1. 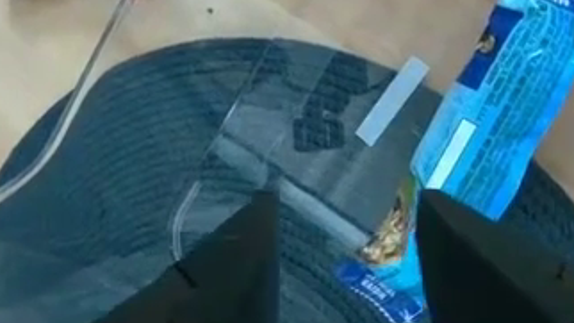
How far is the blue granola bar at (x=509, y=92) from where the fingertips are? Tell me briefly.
100 millimetres from the fingertips.
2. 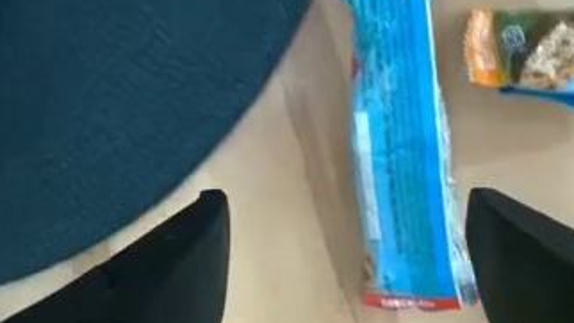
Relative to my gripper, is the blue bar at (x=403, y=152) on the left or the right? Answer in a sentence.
I'd say right.
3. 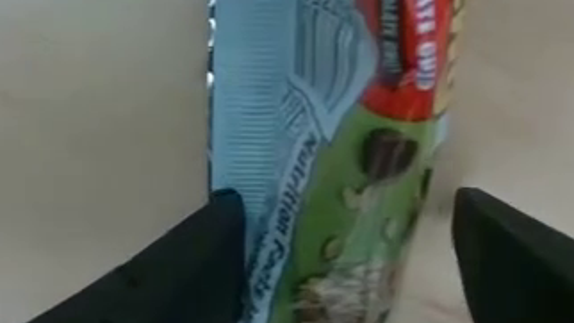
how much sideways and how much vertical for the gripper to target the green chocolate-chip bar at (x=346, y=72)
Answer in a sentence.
You'd go 5 millimetres to the left and 35 millimetres up.
